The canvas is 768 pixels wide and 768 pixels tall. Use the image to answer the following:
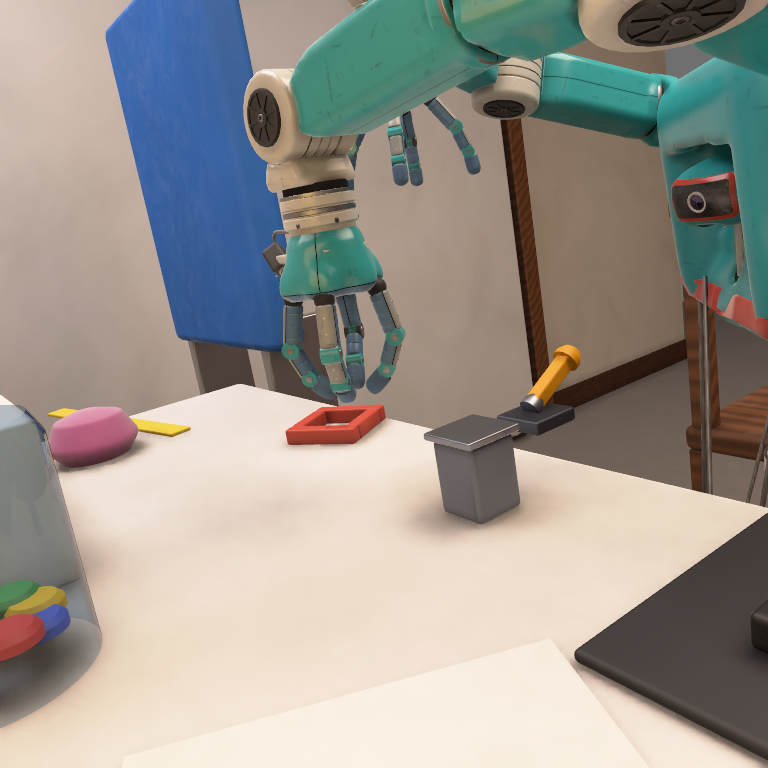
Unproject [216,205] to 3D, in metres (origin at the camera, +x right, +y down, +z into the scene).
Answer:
(-0.301, -0.321, 1.292)

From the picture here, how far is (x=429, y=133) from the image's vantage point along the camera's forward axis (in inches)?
101.07

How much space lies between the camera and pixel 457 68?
41.8 centimetres

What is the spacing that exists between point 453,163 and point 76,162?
1.321m

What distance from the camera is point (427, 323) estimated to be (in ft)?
8.685

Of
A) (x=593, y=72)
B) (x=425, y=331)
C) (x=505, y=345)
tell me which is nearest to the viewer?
(x=593, y=72)

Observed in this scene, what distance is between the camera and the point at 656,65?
3411 millimetres

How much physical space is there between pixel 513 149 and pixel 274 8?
3.515 ft

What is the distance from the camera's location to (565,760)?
29.6 centimetres

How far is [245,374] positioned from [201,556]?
117.7cm

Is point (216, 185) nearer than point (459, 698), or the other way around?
point (459, 698)

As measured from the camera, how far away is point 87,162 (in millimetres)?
1921

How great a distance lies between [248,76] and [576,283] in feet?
7.581

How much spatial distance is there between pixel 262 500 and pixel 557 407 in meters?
0.303

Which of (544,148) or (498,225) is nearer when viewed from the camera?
(498,225)

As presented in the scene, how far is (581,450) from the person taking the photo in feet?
9.063

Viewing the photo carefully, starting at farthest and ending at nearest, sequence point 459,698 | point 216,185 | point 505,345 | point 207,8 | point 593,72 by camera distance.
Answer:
point 505,345 → point 216,185 → point 207,8 → point 593,72 → point 459,698

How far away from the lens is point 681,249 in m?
0.990

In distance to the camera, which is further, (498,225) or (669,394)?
(669,394)

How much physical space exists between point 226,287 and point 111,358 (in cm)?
80.7

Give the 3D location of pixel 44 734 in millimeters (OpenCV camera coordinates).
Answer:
(-177, 183, 375)

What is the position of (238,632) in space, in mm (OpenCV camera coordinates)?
(-89, 152, 439)

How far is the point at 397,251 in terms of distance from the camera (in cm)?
253.7
